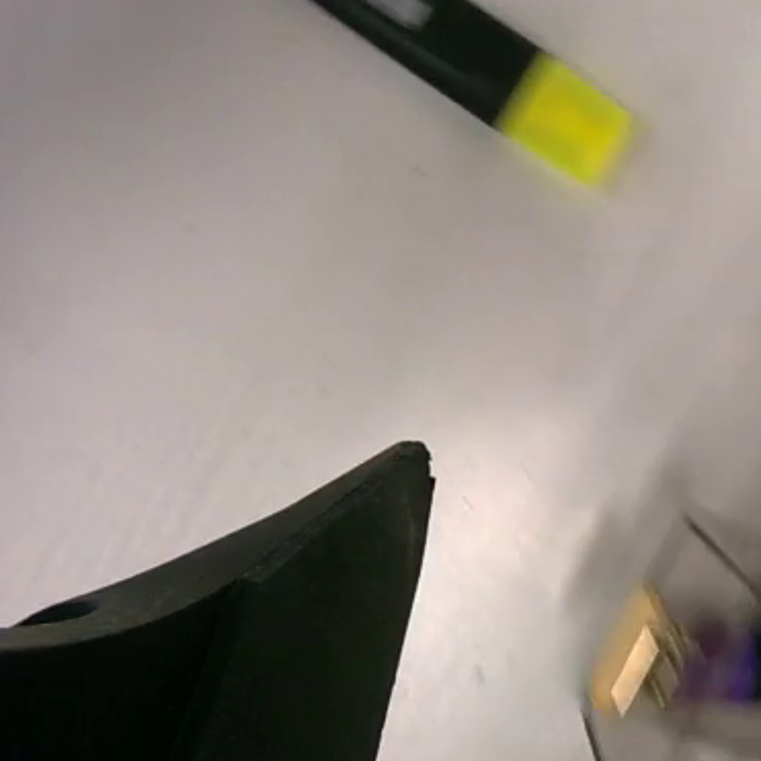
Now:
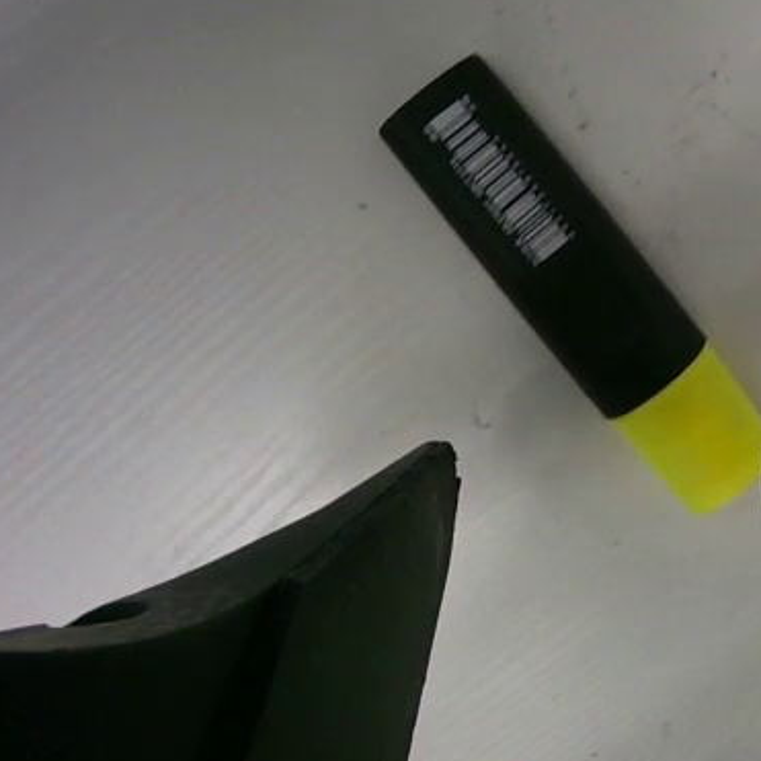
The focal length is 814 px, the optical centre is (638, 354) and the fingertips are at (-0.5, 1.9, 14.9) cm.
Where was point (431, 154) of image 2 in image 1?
out of view
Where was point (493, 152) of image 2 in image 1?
out of view
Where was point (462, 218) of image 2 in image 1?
[353, 15]
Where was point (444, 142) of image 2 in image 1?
out of view
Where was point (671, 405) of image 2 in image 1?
[540, 107]
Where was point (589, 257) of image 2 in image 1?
[452, 21]
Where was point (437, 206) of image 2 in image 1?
[333, 12]
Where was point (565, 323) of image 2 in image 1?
[450, 67]
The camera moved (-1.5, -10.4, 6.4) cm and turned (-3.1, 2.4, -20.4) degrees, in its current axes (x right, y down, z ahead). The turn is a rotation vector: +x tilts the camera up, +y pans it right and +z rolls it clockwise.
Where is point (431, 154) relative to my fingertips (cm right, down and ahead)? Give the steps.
In image 1: out of view, so can't triangulate
Estimated depth ≈ 14.8 cm
Right of the camera = (x − centre x) × depth / focal length = (431 − 638) × 14.8 / 814 = -3.8 cm
Down from the camera = (y − centre y) × depth / focal length = (154 − 354) × 14.8 / 814 = -3.6 cm
From the fingertips = (right, down, depth) − fingertips = (-3.8, -3.6, 14.8) − (-0.5, 1.9, 14.9) = (-3.3, -5.5, -0.1) cm
Between the fingers? no
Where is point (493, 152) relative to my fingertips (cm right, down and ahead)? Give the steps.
In image 1: out of view, so can't triangulate
Estimated depth ≈ 15.0 cm
Right of the camera = (x − centre x) × depth / focal length = (493 − 638) × 15.0 / 814 = -2.7 cm
Down from the camera = (y − centre y) × depth / focal length = (152 − 354) × 15.0 / 814 = -3.7 cm
From the fingertips = (right, down, depth) − fingertips = (-2.7, -3.7, 15.0) − (-0.5, 1.9, 14.9) = (-2.2, -5.6, 0.1) cm
Between the fingers? no
